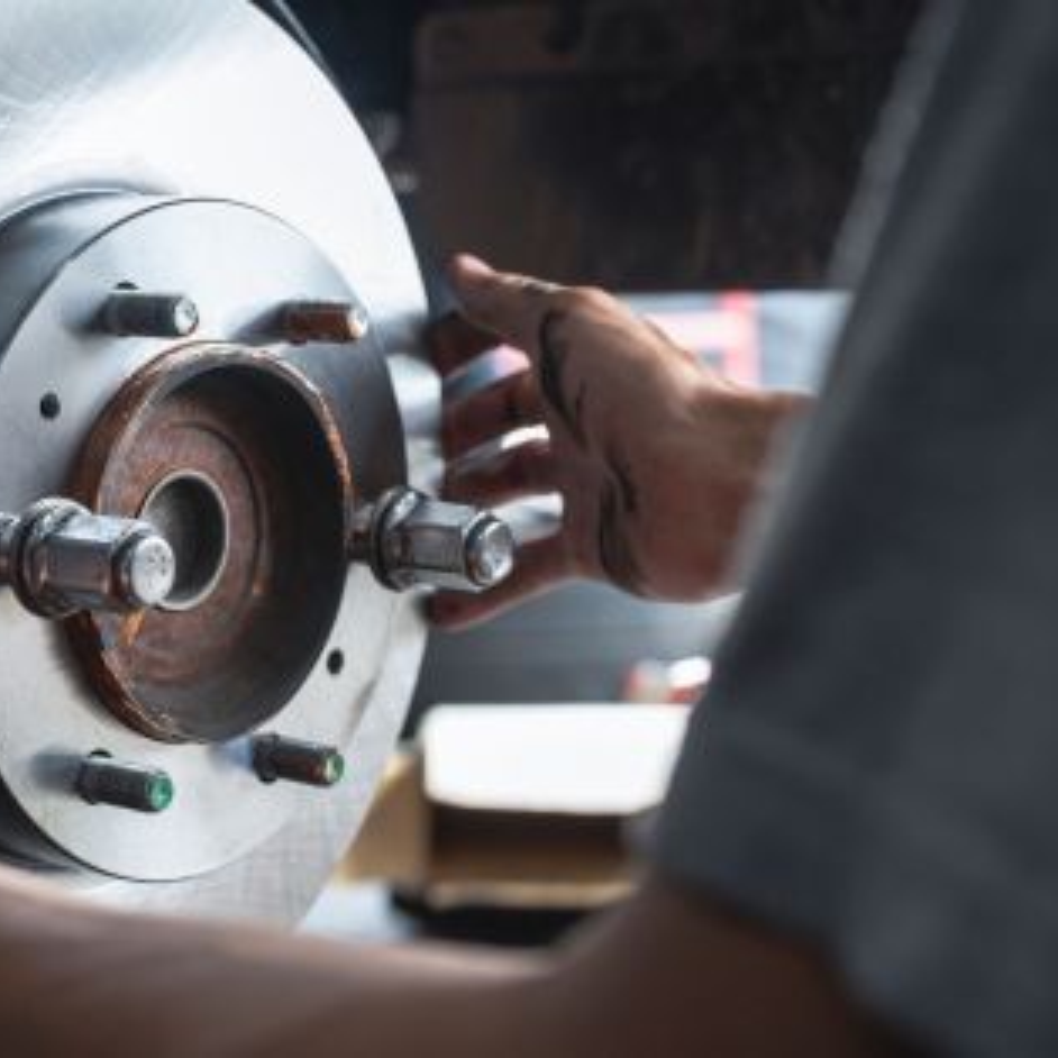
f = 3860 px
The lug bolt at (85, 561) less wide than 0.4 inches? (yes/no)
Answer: no
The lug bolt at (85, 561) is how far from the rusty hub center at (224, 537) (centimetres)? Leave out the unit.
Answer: 8.9
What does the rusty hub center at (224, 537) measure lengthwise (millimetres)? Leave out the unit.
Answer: 105
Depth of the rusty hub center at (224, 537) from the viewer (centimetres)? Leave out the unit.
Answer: 103.4
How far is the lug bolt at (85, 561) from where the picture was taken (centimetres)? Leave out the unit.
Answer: 95.3
